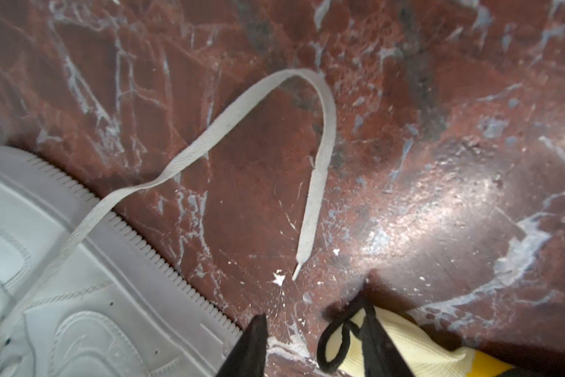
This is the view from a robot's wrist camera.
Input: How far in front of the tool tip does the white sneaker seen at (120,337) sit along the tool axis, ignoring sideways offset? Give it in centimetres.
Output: Approximately 4.5 cm.
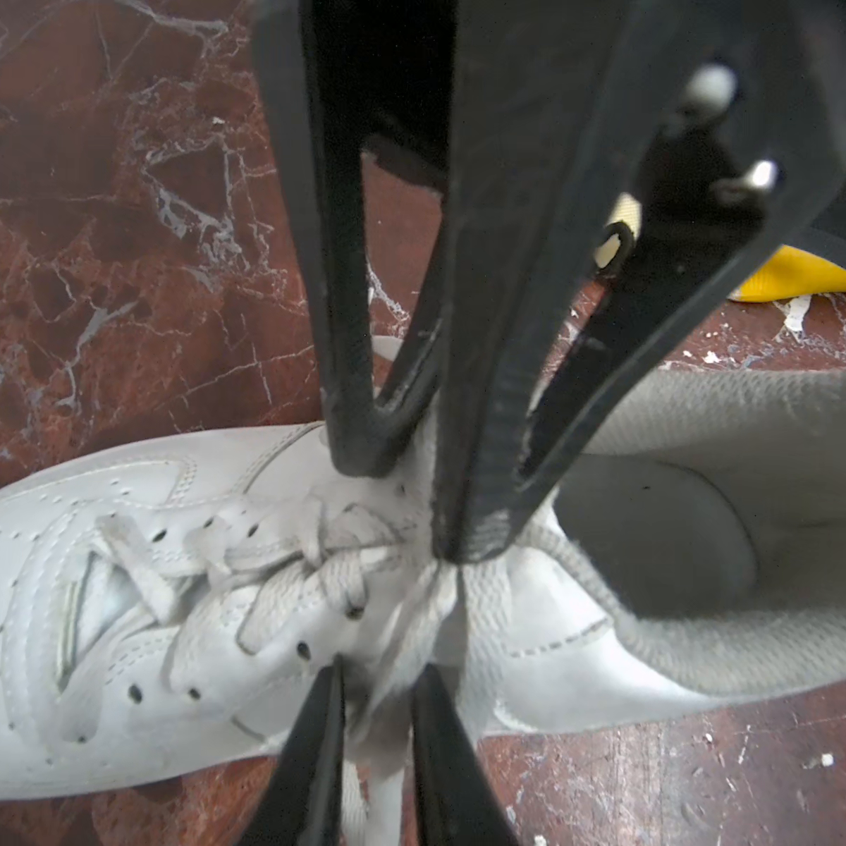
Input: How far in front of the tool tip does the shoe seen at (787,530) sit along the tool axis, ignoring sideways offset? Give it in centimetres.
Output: Approximately 4.5 cm.
